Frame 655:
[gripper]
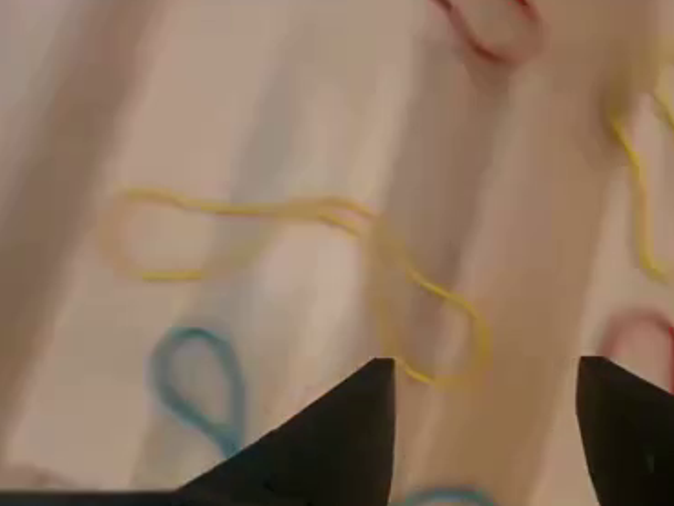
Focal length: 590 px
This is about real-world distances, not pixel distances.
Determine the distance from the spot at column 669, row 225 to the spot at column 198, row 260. They're about 16.6 centimeters apart.
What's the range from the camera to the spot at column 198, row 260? Approximately 21.6 centimeters.
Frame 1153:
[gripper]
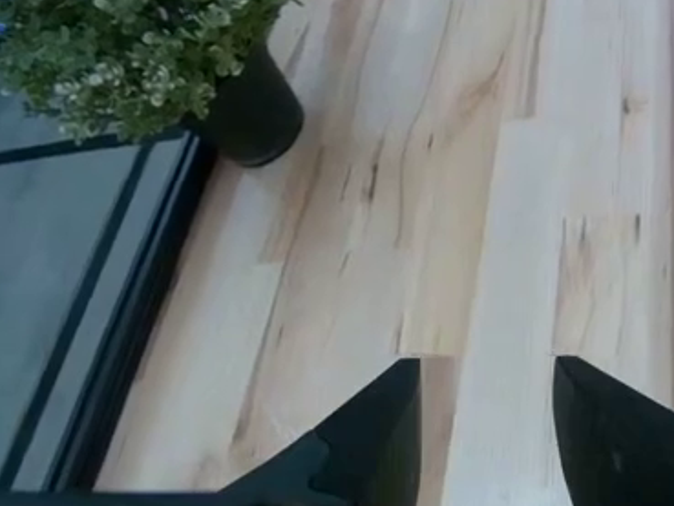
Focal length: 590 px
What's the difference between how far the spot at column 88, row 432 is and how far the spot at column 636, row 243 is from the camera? Around 11.3 centimeters deeper.
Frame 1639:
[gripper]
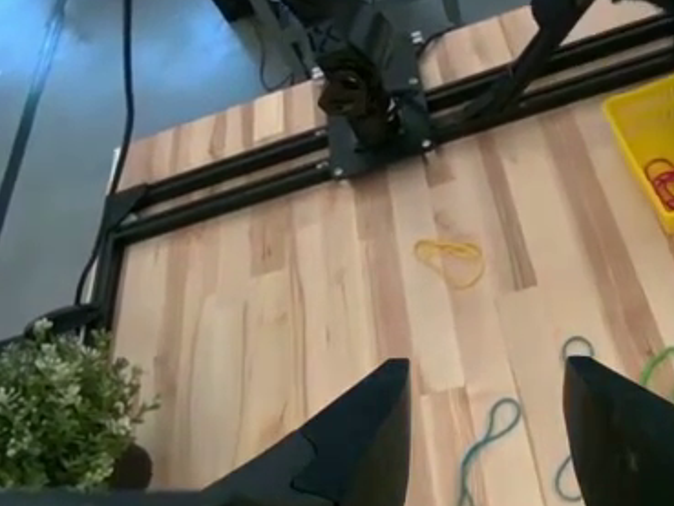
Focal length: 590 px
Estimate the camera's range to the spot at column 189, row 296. Maybe 72.7 centimeters.
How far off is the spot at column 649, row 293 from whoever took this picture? Roughly 49.6 centimeters.
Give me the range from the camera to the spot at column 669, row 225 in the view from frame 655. 19.4 centimeters or so.
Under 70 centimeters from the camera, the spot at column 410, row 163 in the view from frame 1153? yep
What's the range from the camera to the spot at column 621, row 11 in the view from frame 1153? I'd estimate 34.3 centimeters.
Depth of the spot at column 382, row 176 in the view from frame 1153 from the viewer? Looks like 38.0 centimeters.
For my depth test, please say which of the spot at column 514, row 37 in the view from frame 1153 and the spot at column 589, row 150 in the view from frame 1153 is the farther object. Probably the spot at column 514, row 37 in the view from frame 1153.
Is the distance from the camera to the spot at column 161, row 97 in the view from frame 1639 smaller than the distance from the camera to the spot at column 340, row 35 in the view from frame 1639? nope
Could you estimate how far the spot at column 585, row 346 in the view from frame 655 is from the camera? Roughly 19.2 centimeters.
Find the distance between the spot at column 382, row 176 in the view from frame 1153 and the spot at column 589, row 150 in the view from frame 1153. Estimated: 12.9 centimeters.
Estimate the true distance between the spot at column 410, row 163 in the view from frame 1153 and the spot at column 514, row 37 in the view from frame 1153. Somewhere around 11.0 centimeters.
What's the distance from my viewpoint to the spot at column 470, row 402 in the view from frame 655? Looks like 19.5 centimeters.
